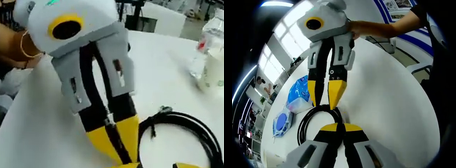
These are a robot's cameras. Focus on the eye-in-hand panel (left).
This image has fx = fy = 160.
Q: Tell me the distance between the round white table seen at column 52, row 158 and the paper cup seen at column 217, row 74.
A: I get 12.2 in.
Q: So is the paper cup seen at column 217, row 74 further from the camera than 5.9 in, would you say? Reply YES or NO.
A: YES
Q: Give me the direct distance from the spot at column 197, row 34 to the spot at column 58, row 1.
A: roughly 187.7 in
